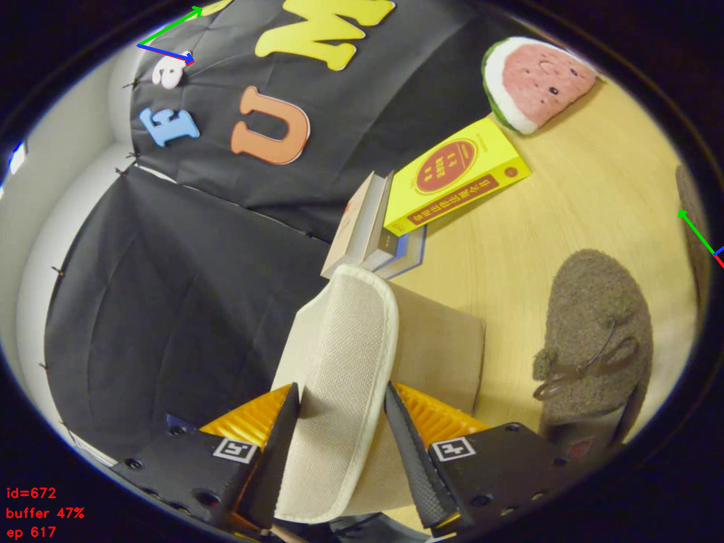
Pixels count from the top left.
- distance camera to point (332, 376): 12.1 centimeters.
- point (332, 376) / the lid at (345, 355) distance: 1.6 centimeters.
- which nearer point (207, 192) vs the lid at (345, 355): The lid at (345, 355).
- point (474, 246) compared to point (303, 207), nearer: Point (474, 246).
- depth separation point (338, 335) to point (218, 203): 82.7 centimeters.
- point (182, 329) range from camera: 79.6 centimeters.
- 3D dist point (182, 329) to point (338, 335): 102.7 centimeters.
